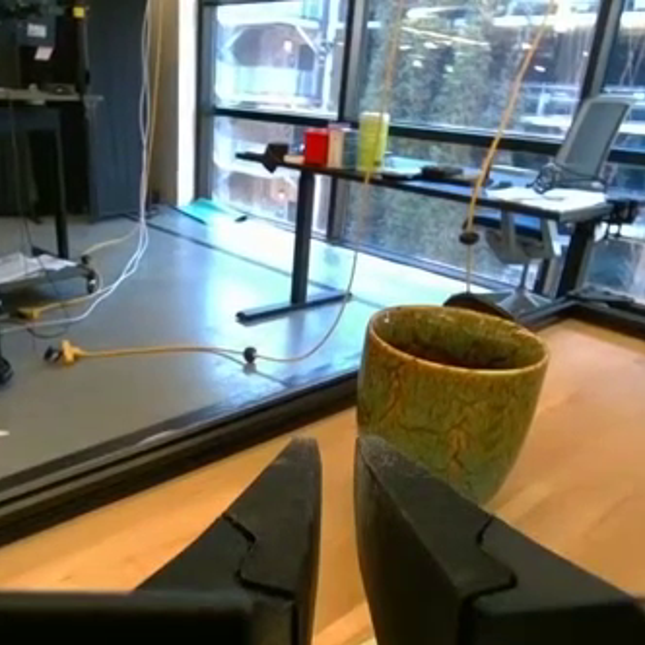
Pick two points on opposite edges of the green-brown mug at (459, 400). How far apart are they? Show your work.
Physical size ≈ 9.4 cm
Opposite edges: (362, 368), (530, 424)
Size in pixels = √((530 − 362)² + (424 − 368)²) = 177 px
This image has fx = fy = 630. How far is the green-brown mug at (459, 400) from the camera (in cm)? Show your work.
Distance = focal length × physical size ÷ size in pixels = 630 × 9.4 ÷ 177 = 33.5 cm
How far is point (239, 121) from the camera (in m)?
5.014
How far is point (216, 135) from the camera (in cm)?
521.2
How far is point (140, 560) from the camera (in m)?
0.339
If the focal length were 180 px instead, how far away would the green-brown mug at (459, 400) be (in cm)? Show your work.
Distance = focal length × physical size ÷ size in pixels = 180 × 9.4 ÷ 177 = 9.6 cm
